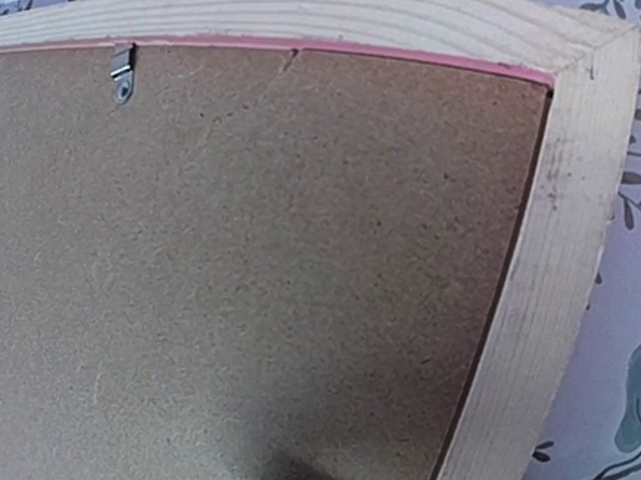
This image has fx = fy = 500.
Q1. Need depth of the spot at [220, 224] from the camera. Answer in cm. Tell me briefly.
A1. The depth of the spot at [220, 224] is 11.5 centimetres.

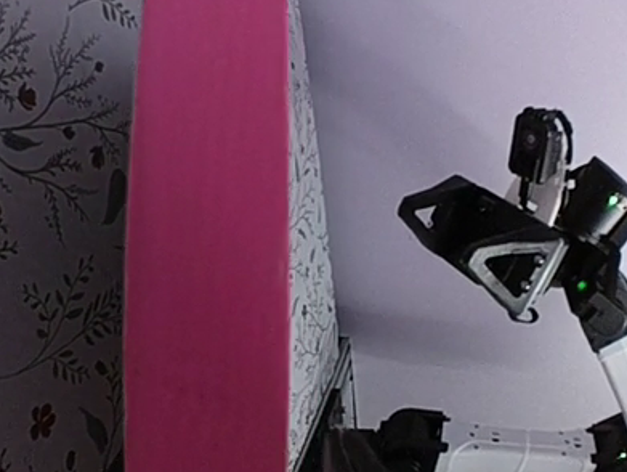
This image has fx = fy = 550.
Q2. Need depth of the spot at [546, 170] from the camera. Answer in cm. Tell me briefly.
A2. The depth of the spot at [546, 170] is 38.9 centimetres.

